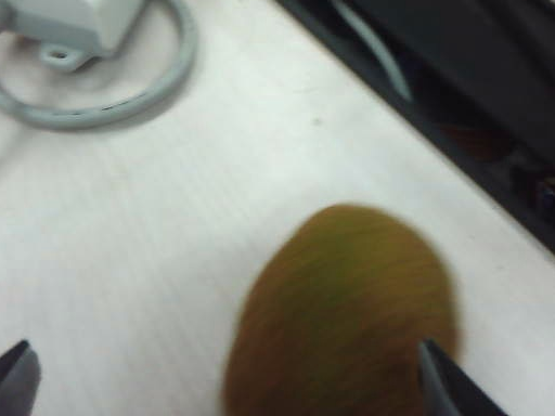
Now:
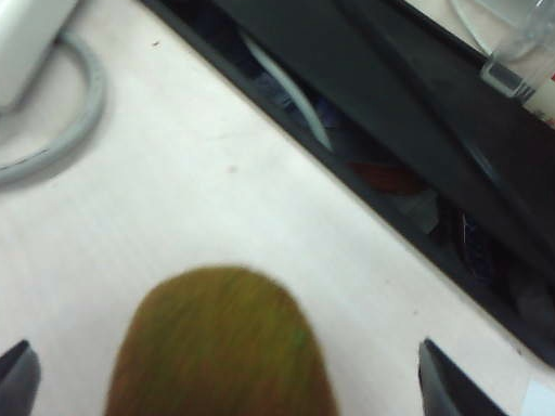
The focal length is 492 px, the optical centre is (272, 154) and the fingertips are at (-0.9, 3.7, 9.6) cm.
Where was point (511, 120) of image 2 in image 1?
out of view
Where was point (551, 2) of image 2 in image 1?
out of view
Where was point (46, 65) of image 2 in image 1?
[141, 16]
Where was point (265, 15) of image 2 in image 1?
out of view
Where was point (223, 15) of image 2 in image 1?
out of view
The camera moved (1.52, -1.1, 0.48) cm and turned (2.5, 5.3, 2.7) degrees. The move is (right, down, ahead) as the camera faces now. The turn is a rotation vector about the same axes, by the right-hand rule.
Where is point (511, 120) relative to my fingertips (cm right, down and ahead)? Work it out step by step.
Same point in image 1: out of view, so can't triangulate
Depth ≈ 21.4 cm
Right of the camera = (x − centre x) × depth / focal length = (511 − 272) × 21.4 / 492 = 10.4 cm
Down from the camera = (y − centre y) × depth / focal length = (120 − 154) × 21.4 / 492 = -1.5 cm
Offset = (right, down, depth) − fingertips = (10.4, -1.5, 21.4) − (-0.9, 3.7, 9.6) = (11.3, -5.2, 11.8) cm
Is that point where the fingertips would close? no
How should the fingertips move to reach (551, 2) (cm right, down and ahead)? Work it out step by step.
Same point in image 1: out of view, so can't triangulate
Depth ≈ 19.6 cm
Right of the camera = (x − centre x) × depth / focal length = (551 − 272) × 19.6 / 492 = 11.1 cm
Down from the camera = (y − centre y) × depth / focal length = (2 − 154) × 19.6 / 492 = -6.1 cm
Offset = (right, down, depth) − fingertips = (11.1, -6.1, 19.6) − (-0.9, 3.7, 9.6) = (12.0, -9.8, 10.0) cm
Is that point where the fingertips would close? no
